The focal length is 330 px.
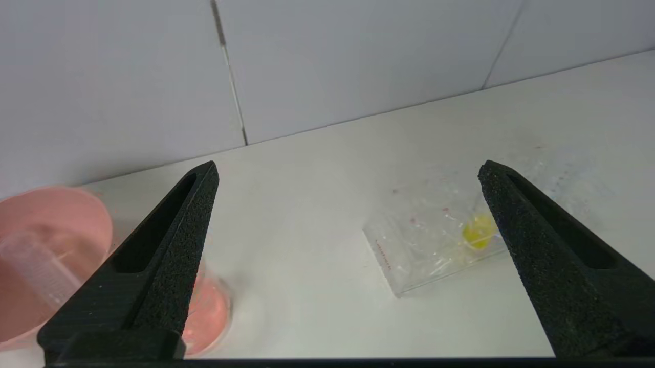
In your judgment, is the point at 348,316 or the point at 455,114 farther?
the point at 455,114

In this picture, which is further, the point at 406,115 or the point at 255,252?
the point at 406,115

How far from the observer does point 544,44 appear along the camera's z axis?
508 mm

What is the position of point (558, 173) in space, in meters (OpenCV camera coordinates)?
(0.320, -0.011, 0.448)

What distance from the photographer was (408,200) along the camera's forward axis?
415 millimetres

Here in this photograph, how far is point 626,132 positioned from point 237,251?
593 millimetres

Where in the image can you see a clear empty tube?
(35, 266)

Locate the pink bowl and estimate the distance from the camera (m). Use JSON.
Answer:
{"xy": [77, 214], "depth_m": 0.341}

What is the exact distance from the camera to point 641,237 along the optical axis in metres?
0.394

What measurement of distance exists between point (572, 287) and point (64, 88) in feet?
1.358

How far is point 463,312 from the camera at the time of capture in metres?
0.339

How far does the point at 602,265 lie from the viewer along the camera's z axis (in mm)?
74

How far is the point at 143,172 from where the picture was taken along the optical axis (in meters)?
0.431

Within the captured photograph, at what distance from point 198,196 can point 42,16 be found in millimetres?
297

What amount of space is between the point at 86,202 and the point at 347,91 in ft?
1.074

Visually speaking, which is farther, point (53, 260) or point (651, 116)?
point (651, 116)

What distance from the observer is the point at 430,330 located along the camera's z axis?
328 millimetres

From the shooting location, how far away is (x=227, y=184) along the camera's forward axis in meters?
0.425

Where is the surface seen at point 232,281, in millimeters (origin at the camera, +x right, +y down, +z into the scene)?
(-99, 108, 353)
